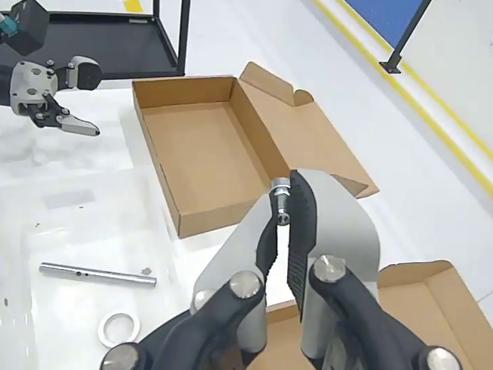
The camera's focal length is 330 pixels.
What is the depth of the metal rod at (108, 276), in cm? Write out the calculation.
Real size ≈ 15.1 cm
Opposite edges: (39, 267), (156, 283)
Size in pixels = √((156 − 39)² + (283 − 267)²) = 118 px
Distance from the camera = focal length × real size ÷ size in pixels = 330 × 15.1 ÷ 118 = 42.2 cm
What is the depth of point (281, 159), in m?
0.62
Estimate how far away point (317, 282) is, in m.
0.09
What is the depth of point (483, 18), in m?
1.68
